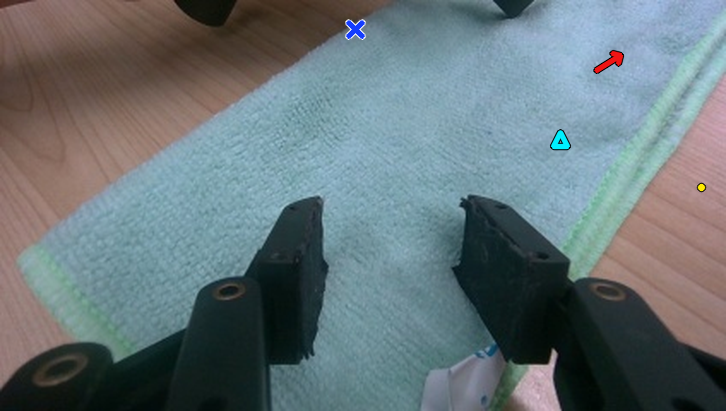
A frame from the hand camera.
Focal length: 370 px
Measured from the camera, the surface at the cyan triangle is 11 centimetres away.
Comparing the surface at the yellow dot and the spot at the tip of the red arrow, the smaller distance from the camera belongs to the surface at the yellow dot.
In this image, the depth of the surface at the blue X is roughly 17 centimetres.
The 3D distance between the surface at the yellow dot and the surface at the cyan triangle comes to 5 centimetres.
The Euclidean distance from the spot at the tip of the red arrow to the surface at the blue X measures 11 centimetres.
